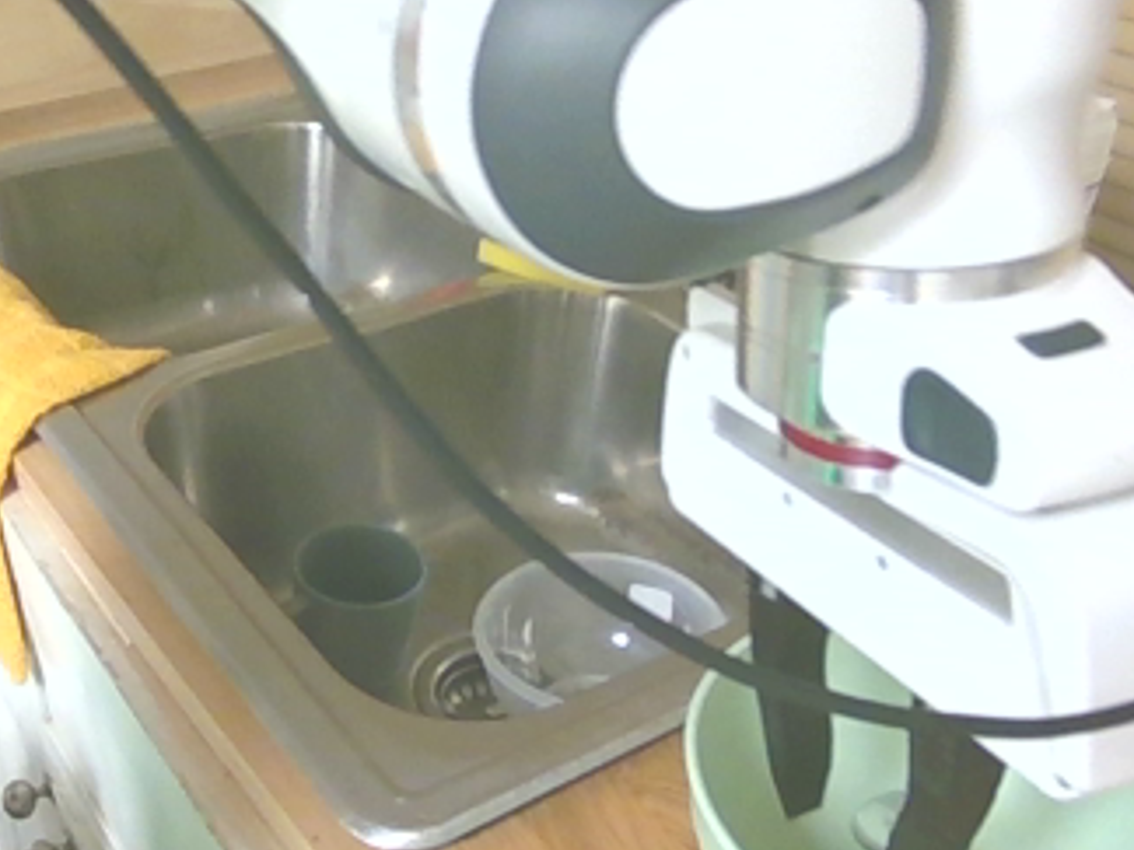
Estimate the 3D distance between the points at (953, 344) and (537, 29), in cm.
13.3
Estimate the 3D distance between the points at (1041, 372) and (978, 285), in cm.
2.8
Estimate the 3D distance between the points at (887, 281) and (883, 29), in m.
0.076
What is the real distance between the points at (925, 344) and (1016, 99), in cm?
5.9
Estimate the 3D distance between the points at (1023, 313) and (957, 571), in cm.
6.9
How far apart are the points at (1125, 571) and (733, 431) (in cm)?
15.1
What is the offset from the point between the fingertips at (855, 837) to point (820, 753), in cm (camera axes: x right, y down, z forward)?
-0.5, -2.5, 2.2
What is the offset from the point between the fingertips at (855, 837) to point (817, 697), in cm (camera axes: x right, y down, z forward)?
-1.0, -4.7, 0.9
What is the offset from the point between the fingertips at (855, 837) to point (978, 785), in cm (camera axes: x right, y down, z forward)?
1.3, -3.0, -6.4
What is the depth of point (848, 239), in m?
0.339
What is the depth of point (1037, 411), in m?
0.312
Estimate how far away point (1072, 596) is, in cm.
31.5
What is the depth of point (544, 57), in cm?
27.5
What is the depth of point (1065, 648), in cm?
32.2
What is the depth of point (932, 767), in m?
0.400
